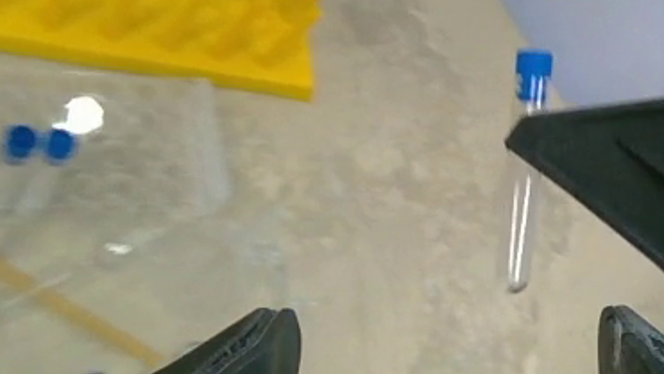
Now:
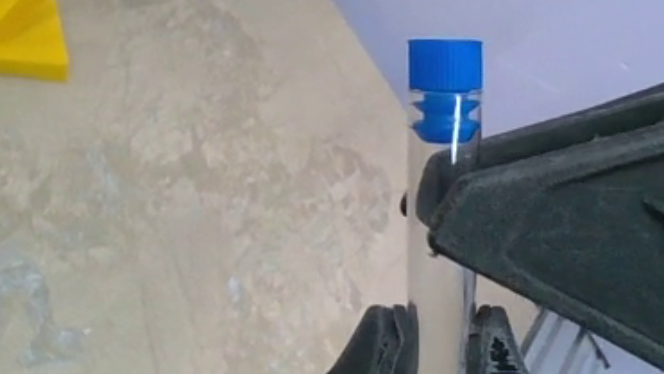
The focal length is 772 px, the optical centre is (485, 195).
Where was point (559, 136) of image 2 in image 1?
moved
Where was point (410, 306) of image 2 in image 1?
moved
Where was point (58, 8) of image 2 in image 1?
[308, 44]
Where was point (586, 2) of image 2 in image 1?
out of view
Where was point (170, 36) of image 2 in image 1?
[392, 71]
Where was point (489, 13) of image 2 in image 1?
out of view
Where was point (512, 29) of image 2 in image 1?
out of view
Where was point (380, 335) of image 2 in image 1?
on the gripper
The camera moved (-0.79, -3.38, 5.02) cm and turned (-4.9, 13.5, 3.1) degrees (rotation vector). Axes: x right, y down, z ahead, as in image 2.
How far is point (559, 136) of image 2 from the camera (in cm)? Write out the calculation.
In image 1: it moved, so can't triangulate
Depth ≈ 14.0 cm
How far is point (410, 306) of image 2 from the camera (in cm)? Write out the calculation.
In image 1: it moved, so can't triangulate
Depth ≈ 13.4 cm
